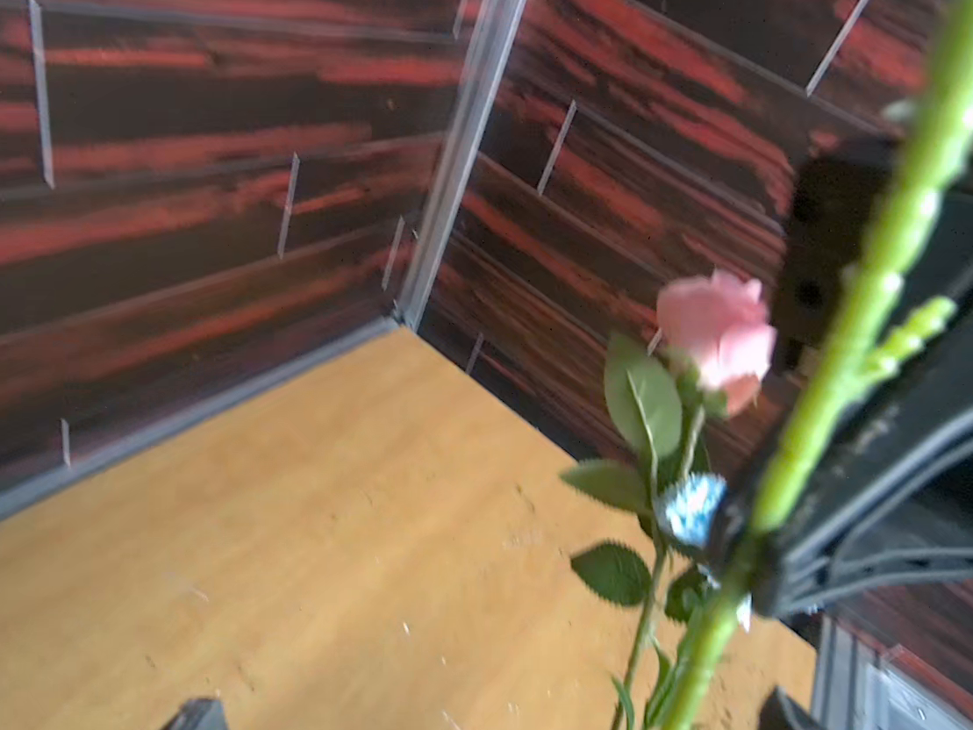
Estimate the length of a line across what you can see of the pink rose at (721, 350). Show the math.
Actual size ≈ 6.1 cm
Edge pixels: (700, 276), (739, 412)
Size in the image = √((739 - 700)² + (412 - 276)²) = 141 px
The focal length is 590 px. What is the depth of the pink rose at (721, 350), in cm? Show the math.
Distance from the camera = focal length × actual size / size in the image = 590 × 6.1 / 141 = 25.5 cm
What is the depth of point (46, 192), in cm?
40.3
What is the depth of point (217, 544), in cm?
55.3
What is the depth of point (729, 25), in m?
0.610
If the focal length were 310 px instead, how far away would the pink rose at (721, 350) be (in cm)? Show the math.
Distance from the camera = focal length × actual size / size in the image = 310 × 6.1 / 141 = 13.4 cm
